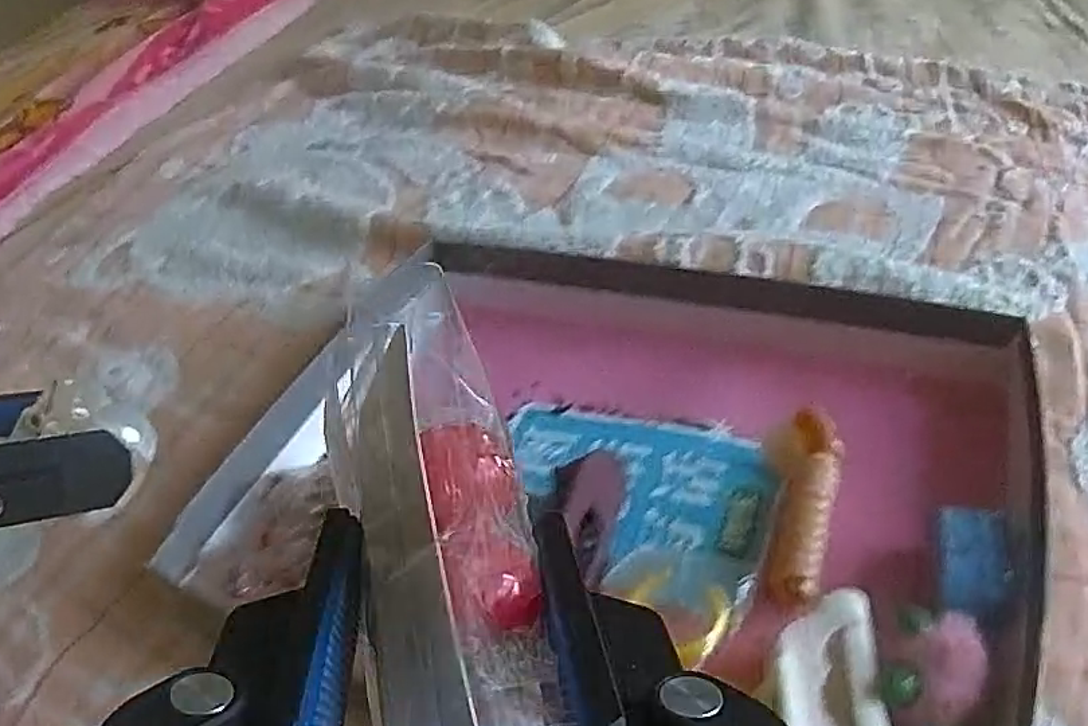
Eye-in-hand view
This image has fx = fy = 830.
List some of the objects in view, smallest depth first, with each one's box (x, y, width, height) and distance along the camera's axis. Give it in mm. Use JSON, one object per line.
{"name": "small blue box", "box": [935, 507, 82, 125], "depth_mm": 220}
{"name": "orange spiral toy", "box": [764, 407, 80, 201], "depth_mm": 291}

